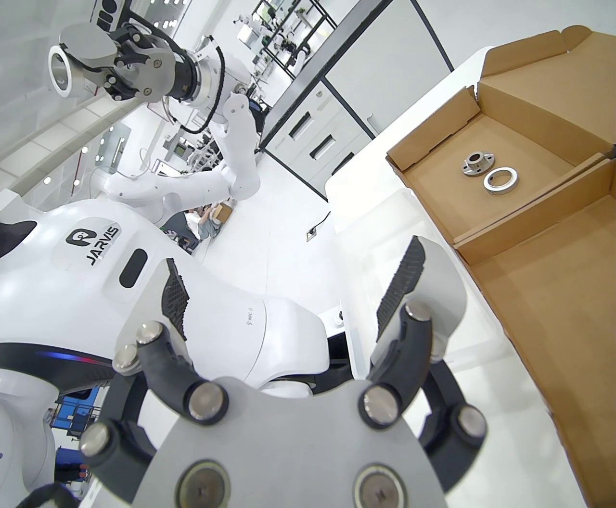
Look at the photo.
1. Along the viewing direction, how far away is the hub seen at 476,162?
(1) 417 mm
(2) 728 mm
(1) 417 mm
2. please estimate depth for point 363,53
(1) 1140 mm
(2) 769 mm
(2) 769 mm
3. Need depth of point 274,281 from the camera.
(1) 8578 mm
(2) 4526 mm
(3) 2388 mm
(3) 2388 mm
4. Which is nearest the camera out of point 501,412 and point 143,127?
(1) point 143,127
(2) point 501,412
(2) point 501,412
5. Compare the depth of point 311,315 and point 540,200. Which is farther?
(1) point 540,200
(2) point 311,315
(2) point 311,315
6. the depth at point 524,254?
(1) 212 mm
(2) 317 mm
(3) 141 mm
(2) 317 mm
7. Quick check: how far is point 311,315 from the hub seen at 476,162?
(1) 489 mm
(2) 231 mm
(1) 489 mm
